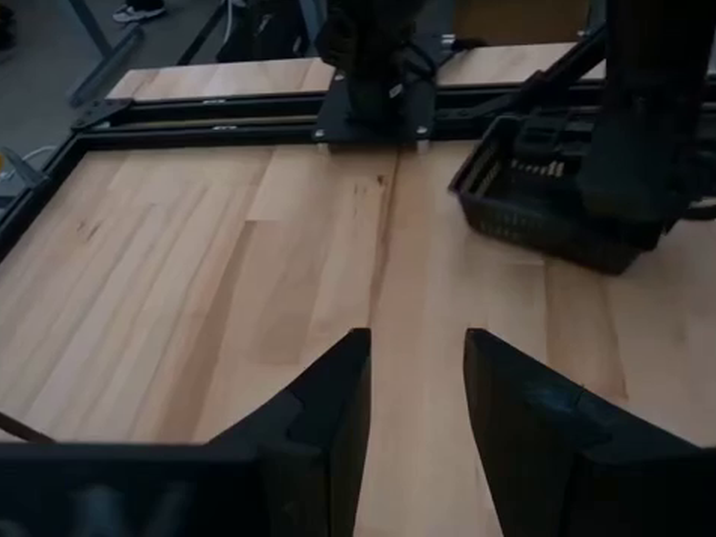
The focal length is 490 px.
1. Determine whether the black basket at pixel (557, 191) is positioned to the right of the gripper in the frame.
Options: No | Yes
Yes
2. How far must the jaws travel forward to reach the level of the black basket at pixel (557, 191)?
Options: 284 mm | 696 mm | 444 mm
284 mm
